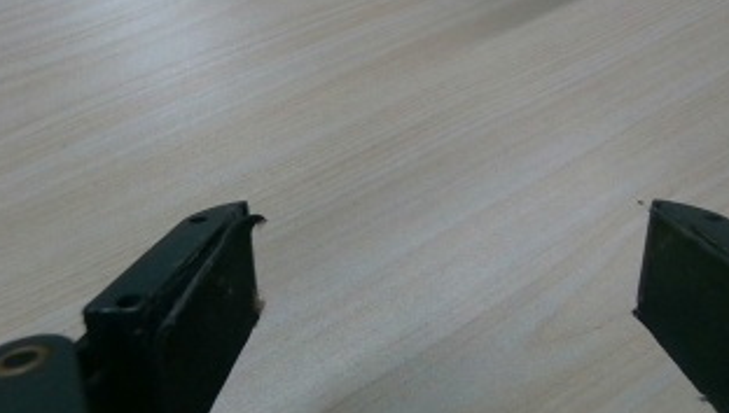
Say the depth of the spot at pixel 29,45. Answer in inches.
8.6 inches
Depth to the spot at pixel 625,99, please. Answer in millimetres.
185 millimetres
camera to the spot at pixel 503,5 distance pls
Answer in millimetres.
217 millimetres
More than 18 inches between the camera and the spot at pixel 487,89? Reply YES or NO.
NO
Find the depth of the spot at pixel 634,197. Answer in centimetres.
16.2 centimetres
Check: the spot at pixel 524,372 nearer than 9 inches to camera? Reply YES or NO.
YES
